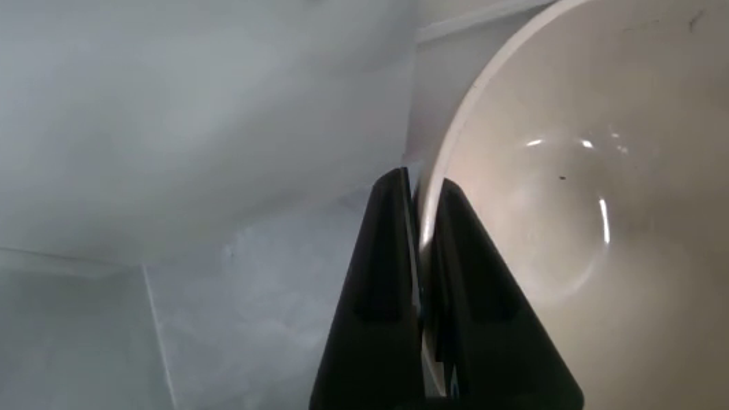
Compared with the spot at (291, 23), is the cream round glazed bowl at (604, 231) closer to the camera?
yep
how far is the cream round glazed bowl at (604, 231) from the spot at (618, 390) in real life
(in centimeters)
roughly 6.0 centimeters
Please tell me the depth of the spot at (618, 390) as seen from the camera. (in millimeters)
roughly 159 millimeters
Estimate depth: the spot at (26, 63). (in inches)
roughly 9.0 inches
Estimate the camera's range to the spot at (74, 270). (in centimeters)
roughly 54.0 centimeters
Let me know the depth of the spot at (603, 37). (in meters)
roughly 0.135 meters
